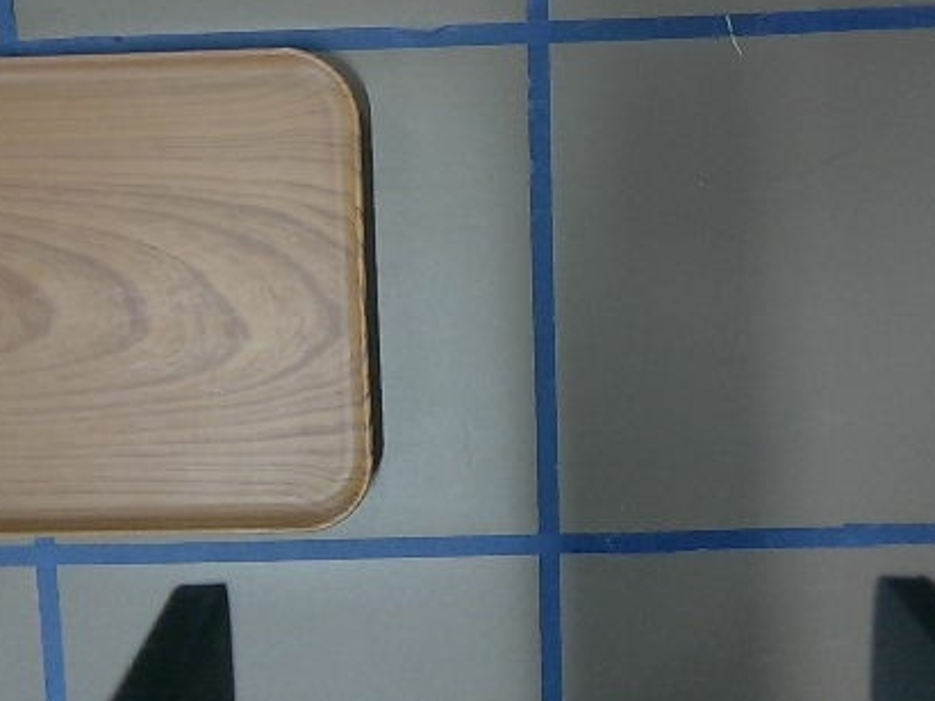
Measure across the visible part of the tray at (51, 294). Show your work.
Real span: about 22.6 cm
Edge pixels: (46, 58), (52, 531)
Span in pixels = sqrt((52 - 46)^2 + (531 - 58)^2) = 473 px
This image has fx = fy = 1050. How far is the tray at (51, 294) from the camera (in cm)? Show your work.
Distance = focal length * real span / span in pixels = 1050 * 22.6 / 473 = 50.2 cm
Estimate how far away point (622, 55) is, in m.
0.479
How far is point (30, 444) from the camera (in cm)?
50.4
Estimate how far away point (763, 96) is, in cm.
47.9
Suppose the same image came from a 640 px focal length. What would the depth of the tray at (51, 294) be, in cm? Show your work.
Distance = focal length * real span / span in pixels = 640 * 22.6 / 473 = 30.6 cm
